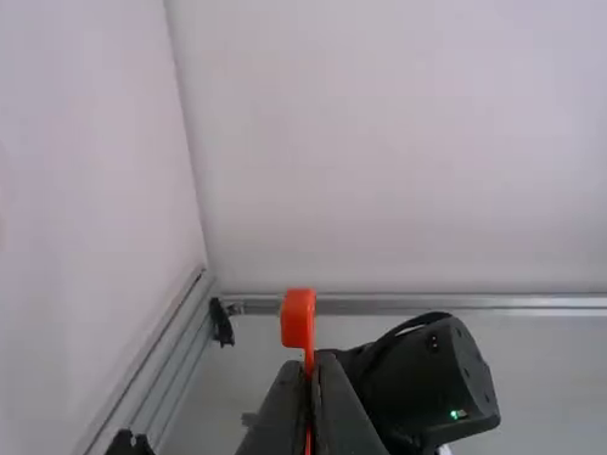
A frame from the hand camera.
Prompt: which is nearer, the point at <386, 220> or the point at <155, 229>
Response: The point at <155, 229>.

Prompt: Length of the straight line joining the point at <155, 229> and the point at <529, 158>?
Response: Approximately 67.1 centimeters.

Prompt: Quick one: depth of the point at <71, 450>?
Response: Approximately 55.6 centimeters.

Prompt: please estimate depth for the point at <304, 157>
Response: Approximately 90.9 centimeters.

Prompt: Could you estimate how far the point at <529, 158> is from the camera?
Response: Approximately 85.4 centimeters.

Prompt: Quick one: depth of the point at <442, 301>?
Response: Approximately 96.3 centimeters.

